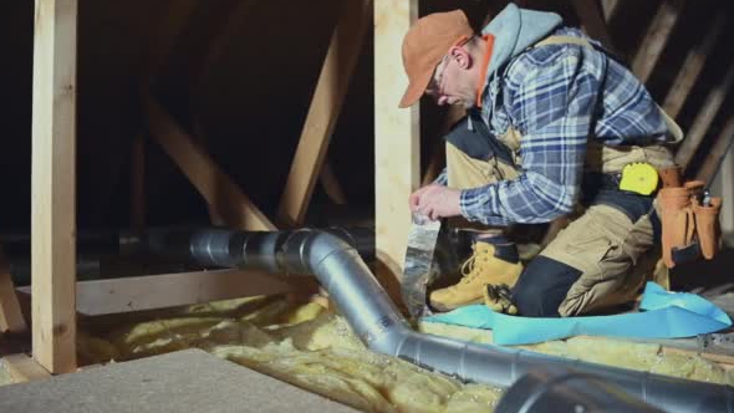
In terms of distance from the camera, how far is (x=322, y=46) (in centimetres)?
318

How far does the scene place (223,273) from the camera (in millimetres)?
1989

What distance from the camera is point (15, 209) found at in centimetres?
334

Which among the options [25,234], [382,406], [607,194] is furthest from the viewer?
[25,234]

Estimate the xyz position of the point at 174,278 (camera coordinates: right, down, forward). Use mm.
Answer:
(-555, 207, 1842)

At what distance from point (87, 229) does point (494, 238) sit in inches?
84.0

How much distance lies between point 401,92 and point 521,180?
0.47 m

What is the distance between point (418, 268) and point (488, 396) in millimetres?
585

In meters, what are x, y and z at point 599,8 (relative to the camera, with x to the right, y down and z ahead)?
(1.16, -0.99, 3.18)

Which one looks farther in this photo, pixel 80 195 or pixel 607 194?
pixel 80 195

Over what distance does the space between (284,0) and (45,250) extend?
1733 mm

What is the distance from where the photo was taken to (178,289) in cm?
184

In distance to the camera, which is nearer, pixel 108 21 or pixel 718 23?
pixel 108 21

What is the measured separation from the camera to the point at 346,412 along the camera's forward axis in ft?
3.24

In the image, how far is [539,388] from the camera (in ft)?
2.22

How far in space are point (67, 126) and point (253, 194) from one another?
2773 mm

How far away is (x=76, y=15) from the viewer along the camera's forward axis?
135cm

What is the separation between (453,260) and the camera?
2.27 meters

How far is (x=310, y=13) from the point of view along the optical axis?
9.50 feet

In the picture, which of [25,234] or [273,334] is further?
[25,234]

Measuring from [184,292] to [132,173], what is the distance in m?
1.55

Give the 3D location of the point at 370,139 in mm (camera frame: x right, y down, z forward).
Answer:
(20, -432, 4138)

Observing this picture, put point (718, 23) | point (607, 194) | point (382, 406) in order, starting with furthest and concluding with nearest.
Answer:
point (718, 23) → point (607, 194) → point (382, 406)
